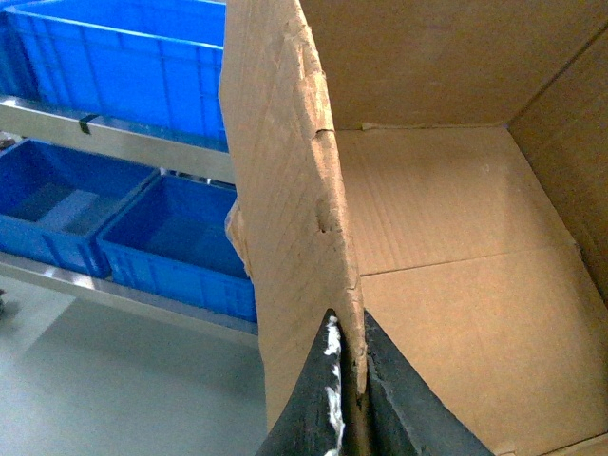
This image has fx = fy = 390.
estimated depth of the spot at pixel (x=358, y=224) (centimetres): 32
estimated depth of the spot at pixel (x=93, y=84) (centimetres): 66
estimated depth of the spot at pixel (x=160, y=41) (centimetres): 59
